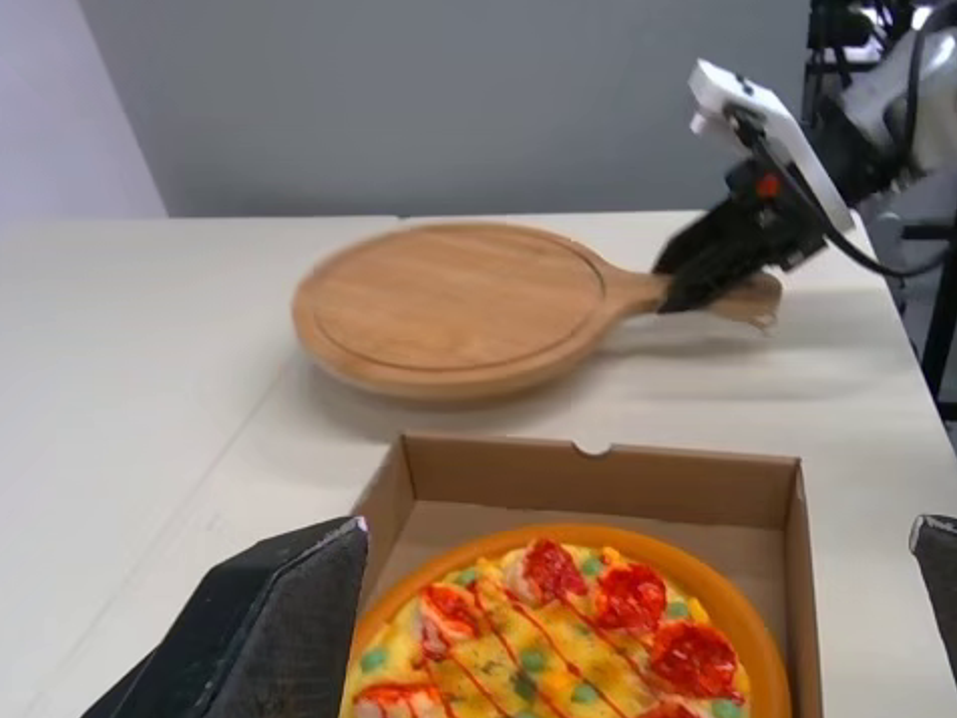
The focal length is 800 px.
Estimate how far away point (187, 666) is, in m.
0.064
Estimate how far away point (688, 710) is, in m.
0.270
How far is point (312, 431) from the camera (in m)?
0.474
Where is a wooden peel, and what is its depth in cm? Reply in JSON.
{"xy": [475, 310], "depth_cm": 49.7}
